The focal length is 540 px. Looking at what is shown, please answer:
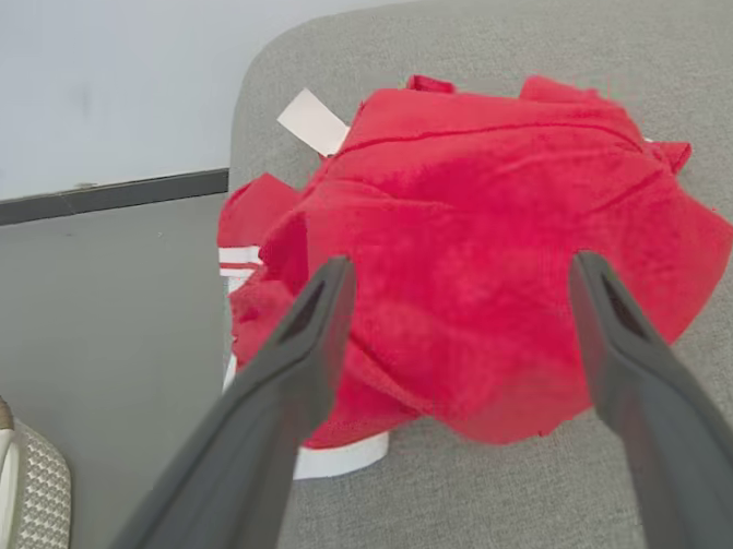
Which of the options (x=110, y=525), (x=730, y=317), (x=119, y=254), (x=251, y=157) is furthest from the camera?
(x=119, y=254)

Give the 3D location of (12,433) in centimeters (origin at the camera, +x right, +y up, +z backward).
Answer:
(-27.4, -12.4, -45.2)

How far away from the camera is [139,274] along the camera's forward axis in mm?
689

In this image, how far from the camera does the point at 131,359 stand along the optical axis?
2.081 ft

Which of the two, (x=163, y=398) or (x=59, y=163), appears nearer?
(x=163, y=398)

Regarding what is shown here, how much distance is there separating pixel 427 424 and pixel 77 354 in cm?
55.1

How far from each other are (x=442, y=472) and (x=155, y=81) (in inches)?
22.92

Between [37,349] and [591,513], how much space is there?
64.6cm

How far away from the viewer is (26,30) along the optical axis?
0.56 m

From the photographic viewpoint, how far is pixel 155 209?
737 mm

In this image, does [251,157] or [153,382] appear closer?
[251,157]

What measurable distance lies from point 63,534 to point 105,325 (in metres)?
0.23

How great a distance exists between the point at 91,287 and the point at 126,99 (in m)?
0.23

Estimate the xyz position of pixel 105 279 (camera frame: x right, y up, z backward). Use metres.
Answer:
(-0.312, -0.006, -0.690)

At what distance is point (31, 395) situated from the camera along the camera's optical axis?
0.63m

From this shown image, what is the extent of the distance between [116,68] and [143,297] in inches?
10.29

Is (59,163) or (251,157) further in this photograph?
(59,163)

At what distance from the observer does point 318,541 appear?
21.7 cm

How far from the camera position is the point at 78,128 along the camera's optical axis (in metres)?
0.69

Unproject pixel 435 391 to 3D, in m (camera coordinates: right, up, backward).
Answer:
(0.023, -0.037, -0.172)

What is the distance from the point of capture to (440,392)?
0.17m

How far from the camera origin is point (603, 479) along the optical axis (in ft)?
0.64

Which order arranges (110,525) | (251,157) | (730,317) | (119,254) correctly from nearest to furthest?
(730,317), (251,157), (110,525), (119,254)
